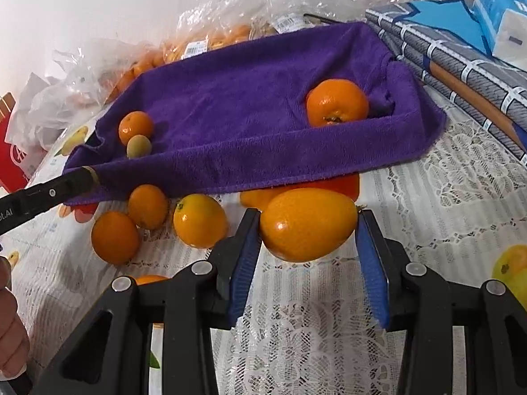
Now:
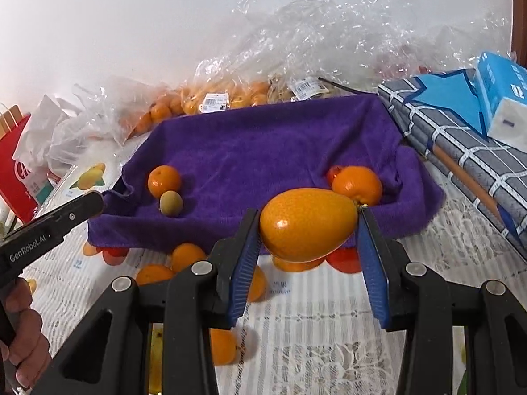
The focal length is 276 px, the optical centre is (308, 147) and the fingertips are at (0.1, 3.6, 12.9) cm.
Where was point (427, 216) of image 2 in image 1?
[427, 140]
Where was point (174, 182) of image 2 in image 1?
[144, 127]
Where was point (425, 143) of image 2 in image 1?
[420, 64]
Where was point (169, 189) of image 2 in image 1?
[138, 133]
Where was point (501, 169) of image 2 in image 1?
[512, 83]
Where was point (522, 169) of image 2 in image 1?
out of view
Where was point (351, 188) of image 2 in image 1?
[328, 102]
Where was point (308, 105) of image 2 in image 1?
[290, 37]
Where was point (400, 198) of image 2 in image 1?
[393, 118]
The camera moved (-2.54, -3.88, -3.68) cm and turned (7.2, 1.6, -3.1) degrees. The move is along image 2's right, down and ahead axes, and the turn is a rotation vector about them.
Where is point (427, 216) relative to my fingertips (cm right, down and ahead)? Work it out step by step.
In image 1: (427, 140)
Lens distortion: too large to triangulate
Estimated depth: about 21.6 cm
Right of the camera: about 10.2 cm
Down from the camera: about 6.0 cm
Offset = (right, down, depth) - fingertips = (10.2, 6.0, 21.6) - (0.1, 3.6, 12.9) = (10.1, 2.4, 8.7) cm
Is that point where the fingertips would close? no
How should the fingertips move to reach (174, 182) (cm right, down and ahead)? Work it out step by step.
In image 1: (144, 127)
Lens distortion: too large to triangulate
Estimated depth: about 28.2 cm
Right of the camera: about -15.2 cm
Down from the camera: about 4.0 cm
Offset = (right, down, depth) - fingertips = (-15.2, 4.0, 28.2) - (0.1, 3.6, 12.9) = (-15.3, 0.4, 15.3) cm
Is that point where the fingertips would close? no
